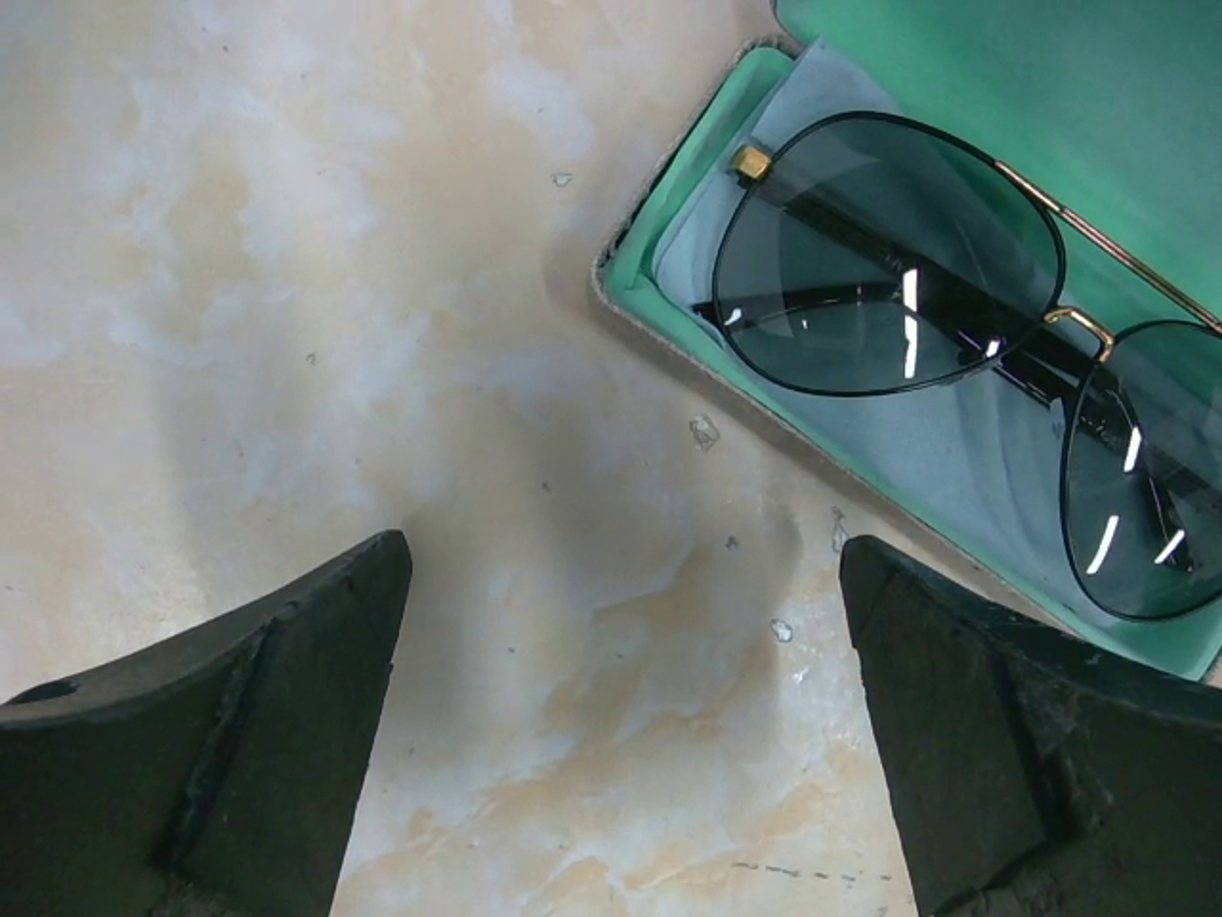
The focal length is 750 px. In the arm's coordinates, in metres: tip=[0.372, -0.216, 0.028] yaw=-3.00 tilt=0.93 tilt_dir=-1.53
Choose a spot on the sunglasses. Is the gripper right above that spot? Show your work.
Sunglasses: at (917, 287)
Where the gripper would land: (619, 552)
Offset right in the picture ~ 0.058 m
Offset up in the picture ~ 0.052 m
Picture right, in the arm's axes = (cos(yaw), sin(yaw)) = (cos(-3.00), sin(-3.00)) = (-0.990, -0.141)
Picture up, in the arm's axes = (-sin(yaw), cos(yaw)) = (0.141, -0.990)
Move = offset right * picture right + offset up * picture up = 0.058 * (-0.990, -0.141) + 0.052 * (0.141, -0.990) = (-0.050, -0.060) m
Goal = tip + move = (0.372, -0.216) + (-0.050, -0.060) = (0.322, -0.276) m
Distance to move = sqrt((-0.050)**2 + (-0.060)**2) = 0.078 m
Lined up (within 0.02 m)? 0.078 >= 0.02, so no
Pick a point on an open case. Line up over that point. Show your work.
Open case: at (669, 211)
Where the gripper would land: (619, 552)
Offset right in the picture ~ 0.009 m
Offset up in the picture ~ 0.068 m
Picture right, in the arm's axes = (cos(yaw), sin(yaw)) = (cos(-3.00), sin(-3.00)) = (-0.990, -0.141)
Picture up, in the arm's axes = (-sin(yaw), cos(yaw)) = (0.141, -0.990)
Move = offset right * picture right + offset up * picture up = 0.009 * (-0.990, -0.141) + 0.068 * (0.141, -0.990) = (0.001, -0.069) m
Goal = tip + move = (0.372, -0.216) + (0.001, -0.069) = (0.373, -0.285) m
Distance to move = sqrt(0.001**2 + (-0.069)**2) = 0.069 m
Lined up before moving (within 0.02 m)? 0.069 >= 0.02, so no
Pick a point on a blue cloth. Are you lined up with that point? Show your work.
Blue cloth: at (898, 449)
Where the gripper would land: (619, 552)
Offset right in the picture ~ 0.061 m
Offset up in the picture ~ 0.022 m
Picture right, in the arm's axes = (cos(yaw), sin(yaw)) = (cos(-3.00), sin(-3.00)) = (-0.990, -0.141)
Picture up, in the arm's axes = (-sin(yaw), cos(yaw)) = (0.141, -0.990)
Move = offset right * picture right + offset up * picture up = 0.061 * (-0.990, -0.141) + 0.022 * (0.141, -0.990) = (-0.057, -0.030) m
Goal = tip + move = (0.372, -0.216) + (-0.057, -0.030) = (0.315, -0.246) m
Distance to move = sqrt((-0.057)**2 + (-0.030)**2) = 0.064 m
Lined up (within 0.02 m)? 0.064 >= 0.02, so no
